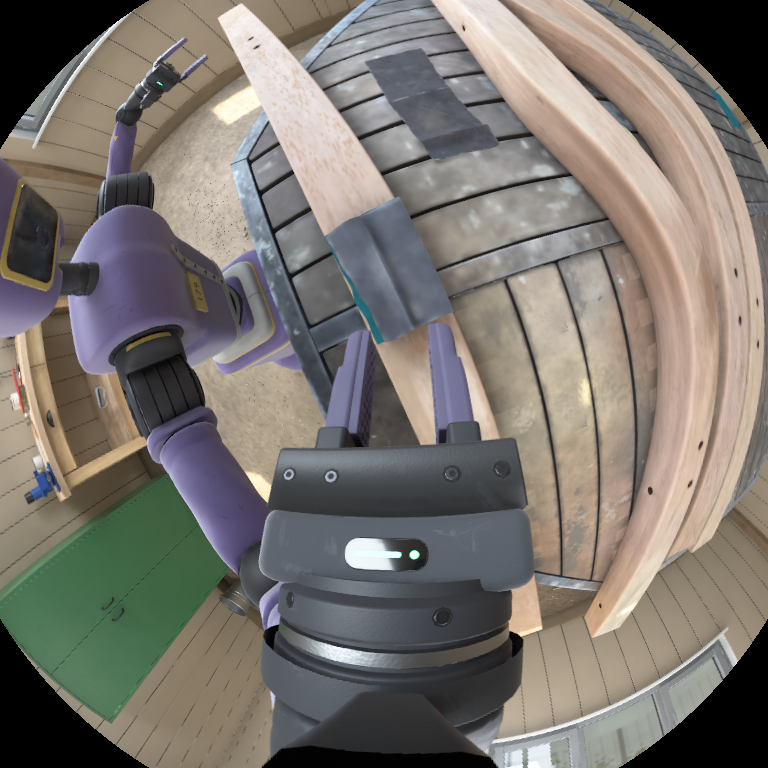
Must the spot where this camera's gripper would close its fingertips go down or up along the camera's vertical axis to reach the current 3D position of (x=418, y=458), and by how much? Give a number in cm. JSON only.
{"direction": "down", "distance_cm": 4.0}

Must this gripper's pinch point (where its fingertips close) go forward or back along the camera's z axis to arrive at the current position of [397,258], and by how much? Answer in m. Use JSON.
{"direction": "forward", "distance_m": 0.083}

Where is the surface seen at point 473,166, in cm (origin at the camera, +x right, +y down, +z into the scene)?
(10.1, -24.5, 22.5)

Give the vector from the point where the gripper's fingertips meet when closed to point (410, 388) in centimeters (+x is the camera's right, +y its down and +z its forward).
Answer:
(1.8, 2.6, 14.0)

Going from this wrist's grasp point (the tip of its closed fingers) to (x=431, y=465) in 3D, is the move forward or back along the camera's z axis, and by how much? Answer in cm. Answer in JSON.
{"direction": "back", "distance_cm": 6.2}

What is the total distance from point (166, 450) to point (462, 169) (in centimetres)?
43.4

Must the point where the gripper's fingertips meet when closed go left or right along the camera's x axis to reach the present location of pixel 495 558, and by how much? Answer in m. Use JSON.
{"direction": "right", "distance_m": 0.016}

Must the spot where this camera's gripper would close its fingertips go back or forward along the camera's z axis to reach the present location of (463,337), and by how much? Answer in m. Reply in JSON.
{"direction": "forward", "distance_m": 0.121}

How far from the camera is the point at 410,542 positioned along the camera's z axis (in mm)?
53

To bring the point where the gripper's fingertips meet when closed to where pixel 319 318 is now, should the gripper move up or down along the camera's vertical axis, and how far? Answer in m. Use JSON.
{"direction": "up", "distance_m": 0.053}

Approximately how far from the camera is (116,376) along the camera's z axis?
1.194 m

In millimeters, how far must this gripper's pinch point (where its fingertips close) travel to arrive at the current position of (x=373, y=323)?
106

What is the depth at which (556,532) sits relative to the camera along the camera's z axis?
0.312 m

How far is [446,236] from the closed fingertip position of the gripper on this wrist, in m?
0.192

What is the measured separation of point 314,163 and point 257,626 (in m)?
3.374

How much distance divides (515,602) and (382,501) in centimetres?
49.6

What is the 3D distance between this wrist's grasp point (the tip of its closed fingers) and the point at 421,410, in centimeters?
15.4

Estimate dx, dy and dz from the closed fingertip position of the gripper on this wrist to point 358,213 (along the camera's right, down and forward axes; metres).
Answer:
(-0.034, -0.150, 0.106)

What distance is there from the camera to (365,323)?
261mm

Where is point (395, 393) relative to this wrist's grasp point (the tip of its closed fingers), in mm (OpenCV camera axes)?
(5, 32, 172)
